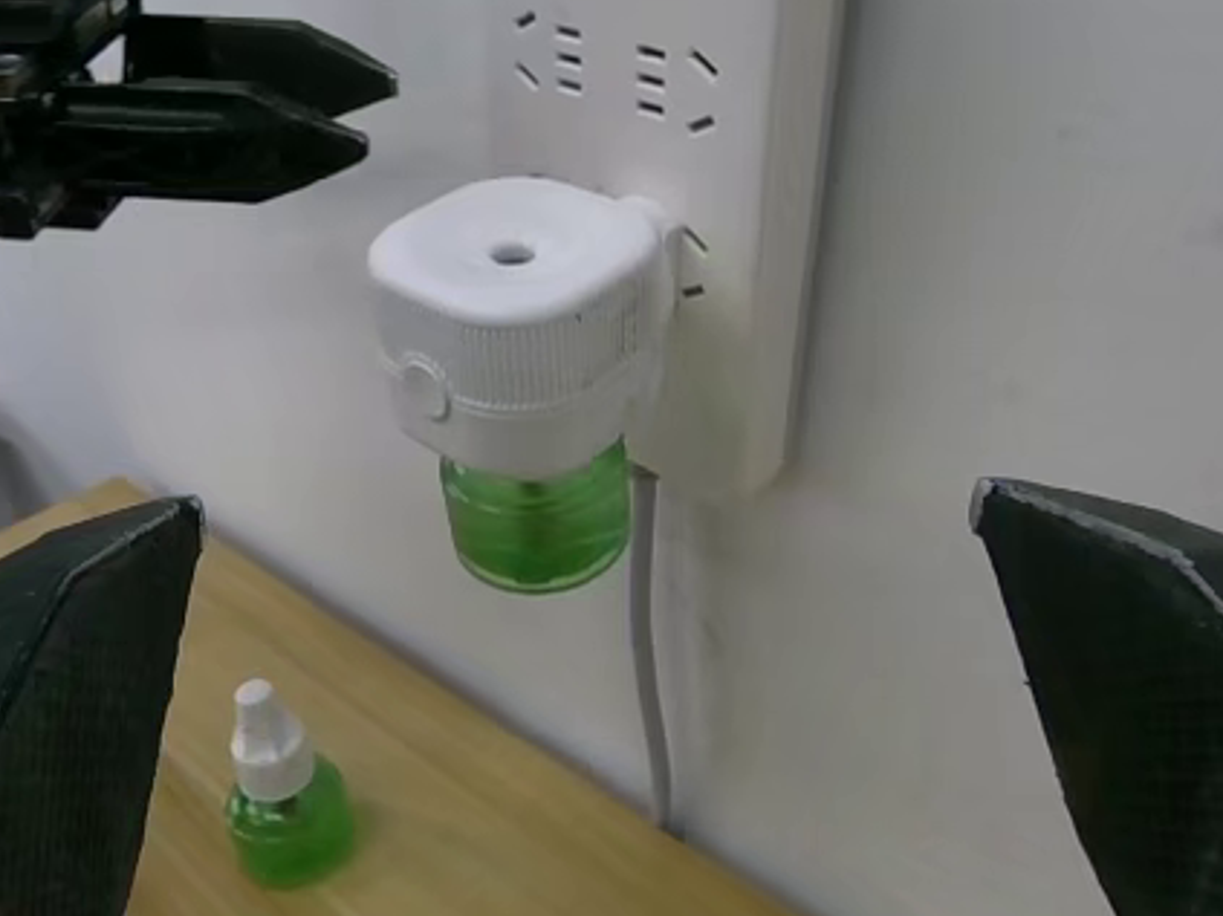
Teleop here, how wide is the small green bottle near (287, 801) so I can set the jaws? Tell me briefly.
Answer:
Just about 36 millimeters.
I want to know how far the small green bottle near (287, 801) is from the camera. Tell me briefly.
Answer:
Roughly 382 millimeters.
